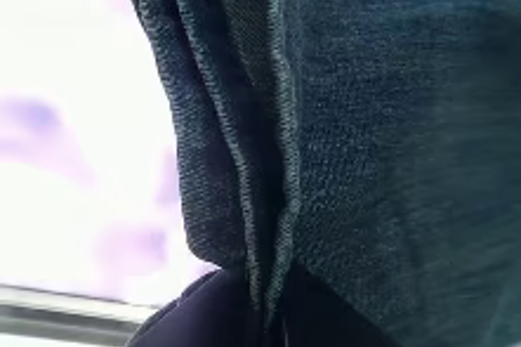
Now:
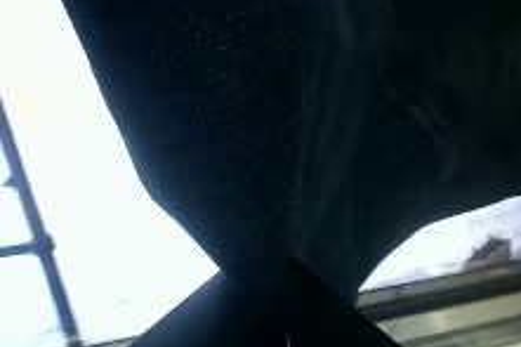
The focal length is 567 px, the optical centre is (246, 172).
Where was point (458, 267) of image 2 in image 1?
out of view
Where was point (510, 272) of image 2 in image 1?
out of view
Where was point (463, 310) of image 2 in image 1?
out of view
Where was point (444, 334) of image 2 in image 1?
out of view
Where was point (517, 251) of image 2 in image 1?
out of view
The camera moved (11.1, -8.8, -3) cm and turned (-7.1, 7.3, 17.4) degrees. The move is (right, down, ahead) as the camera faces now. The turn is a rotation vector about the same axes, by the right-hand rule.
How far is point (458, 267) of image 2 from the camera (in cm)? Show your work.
In image 1: out of view, so can't triangulate
Depth ≈ 53.1 cm
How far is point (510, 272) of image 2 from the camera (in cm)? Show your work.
In image 1: out of view, so can't triangulate
Depth ≈ 54.4 cm
